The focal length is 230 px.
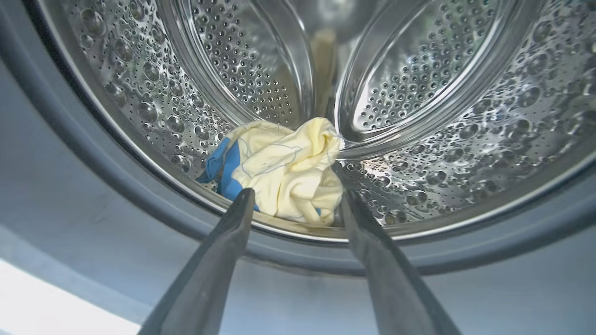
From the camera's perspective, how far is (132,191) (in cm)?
14.1

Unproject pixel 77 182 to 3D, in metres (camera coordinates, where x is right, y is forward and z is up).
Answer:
(-0.117, 0.118, -0.011)

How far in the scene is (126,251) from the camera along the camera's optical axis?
119 millimetres

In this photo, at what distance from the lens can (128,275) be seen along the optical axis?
4.49 inches

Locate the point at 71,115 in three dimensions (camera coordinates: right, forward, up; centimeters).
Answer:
(-12.7, 12.4, 2.6)

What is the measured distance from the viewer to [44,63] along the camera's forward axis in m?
0.110

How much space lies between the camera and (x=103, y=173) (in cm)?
13.2

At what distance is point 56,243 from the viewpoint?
0.098 metres

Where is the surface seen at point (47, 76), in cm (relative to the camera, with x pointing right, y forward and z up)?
(-13.0, 11.2, 4.5)

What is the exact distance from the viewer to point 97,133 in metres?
0.135

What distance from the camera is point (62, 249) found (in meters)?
0.100

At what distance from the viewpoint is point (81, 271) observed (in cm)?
10.2
